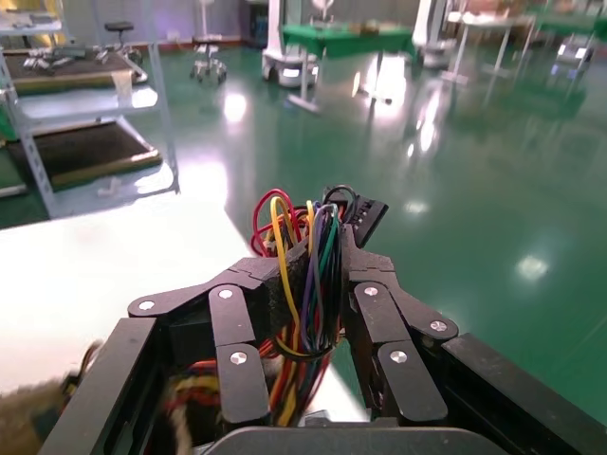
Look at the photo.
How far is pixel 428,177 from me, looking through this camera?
9.5 feet.
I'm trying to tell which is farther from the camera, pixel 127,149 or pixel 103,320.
Pixel 127,149.
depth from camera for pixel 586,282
6.5 feet.
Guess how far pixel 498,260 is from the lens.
7.0 feet.
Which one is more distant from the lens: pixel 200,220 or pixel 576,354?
Pixel 576,354.
